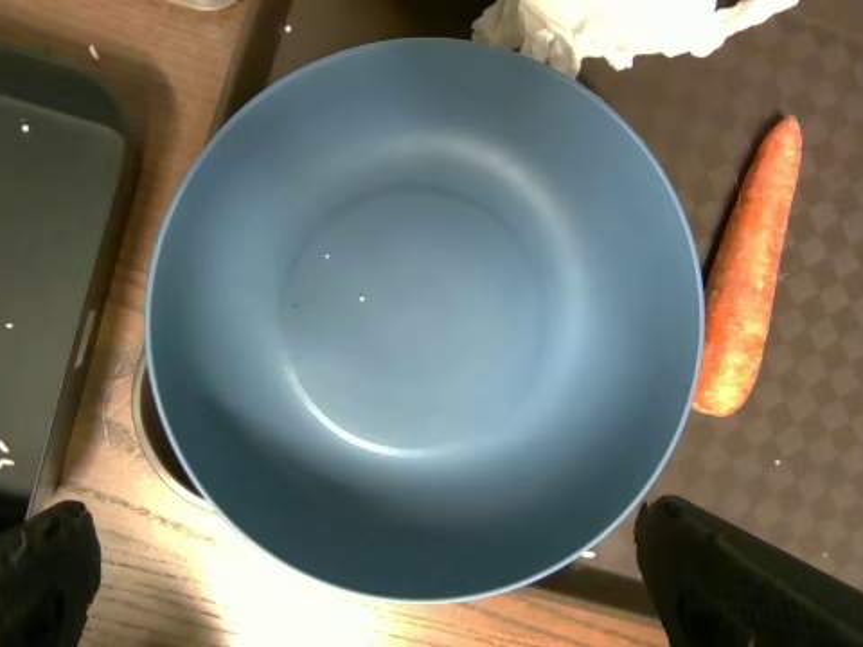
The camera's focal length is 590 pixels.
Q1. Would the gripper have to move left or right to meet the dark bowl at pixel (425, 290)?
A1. Right

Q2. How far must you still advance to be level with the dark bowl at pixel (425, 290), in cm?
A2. 16 cm

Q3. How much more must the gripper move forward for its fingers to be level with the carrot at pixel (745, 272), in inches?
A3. 6 in

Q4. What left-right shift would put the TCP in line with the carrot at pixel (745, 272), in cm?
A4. Right: 16 cm

